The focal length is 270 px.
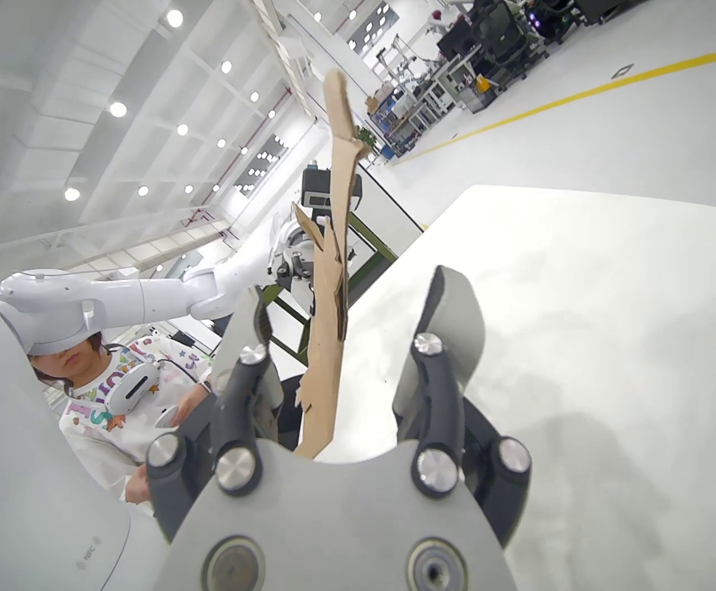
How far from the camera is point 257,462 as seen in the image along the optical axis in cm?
5.8

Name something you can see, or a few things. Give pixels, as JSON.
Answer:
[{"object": "carton", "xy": [327, 358]}]

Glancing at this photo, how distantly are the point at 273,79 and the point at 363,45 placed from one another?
6.627ft

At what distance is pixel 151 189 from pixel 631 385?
636.0cm

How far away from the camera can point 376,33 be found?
15.418 feet

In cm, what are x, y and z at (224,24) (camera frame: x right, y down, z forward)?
(-204.9, -401.9, 388.8)

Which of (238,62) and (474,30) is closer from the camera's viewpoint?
(474,30)

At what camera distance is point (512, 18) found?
6.028 feet

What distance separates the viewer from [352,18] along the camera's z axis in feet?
15.294

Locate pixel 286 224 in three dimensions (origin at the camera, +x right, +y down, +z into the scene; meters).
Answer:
(-0.103, -0.086, 0.403)

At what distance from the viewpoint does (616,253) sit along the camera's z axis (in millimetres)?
242

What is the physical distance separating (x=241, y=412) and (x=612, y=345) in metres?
0.270

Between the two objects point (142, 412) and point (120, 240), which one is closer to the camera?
point (142, 412)

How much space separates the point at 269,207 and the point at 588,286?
19.718ft

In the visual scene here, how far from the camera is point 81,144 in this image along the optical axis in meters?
3.456

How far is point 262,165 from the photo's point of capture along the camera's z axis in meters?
5.866

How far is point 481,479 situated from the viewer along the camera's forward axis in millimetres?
61

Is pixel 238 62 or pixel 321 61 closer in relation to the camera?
pixel 321 61
